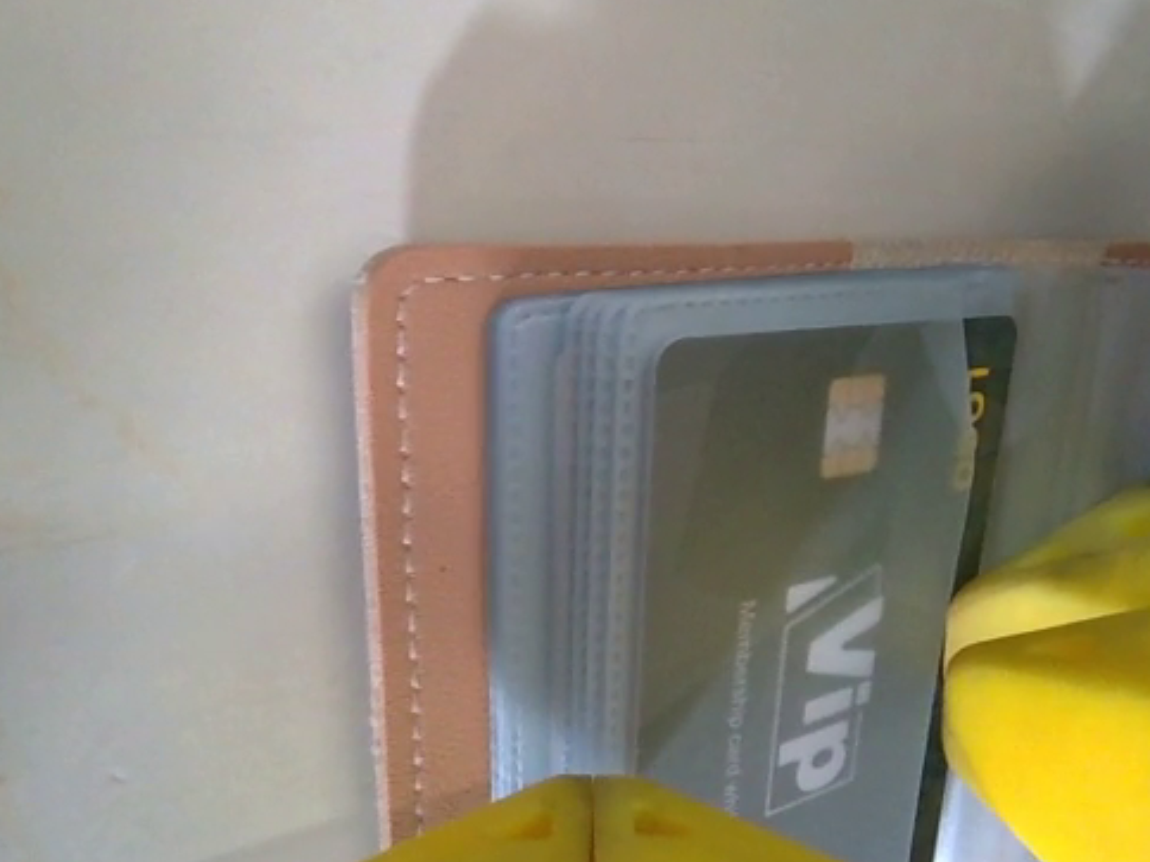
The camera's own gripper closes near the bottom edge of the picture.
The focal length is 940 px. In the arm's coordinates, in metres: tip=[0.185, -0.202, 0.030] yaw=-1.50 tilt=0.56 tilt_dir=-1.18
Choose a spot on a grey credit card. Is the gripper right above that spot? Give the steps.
Grey credit card: at (813, 599)
Spot straight below the gripper: (551, 781)
Error right in the image ~ 0.029 m
Error up in the image ~ 0.017 m
Image right, in the arm's axes = (cos(yaw), sin(yaw)) = (cos(-1.50), sin(-1.50)) = (0.071, -0.997)
Image up, in the arm's axes = (-sin(yaw), cos(yaw)) = (0.997, 0.071)
Move = error right * image right + error up * image up = 0.029 * (0.071, -0.997) + 0.017 * (0.997, 0.071) = (0.019, -0.028) m
Target = tip + move = (0.185, -0.202) + (0.019, -0.028) = (0.204, -0.230) m
Length of the move = sqrt(0.019**2 + (-0.028)**2) = 0.034 m
Lined up (within 0.02 m)? 0.034 >= 0.02, so no
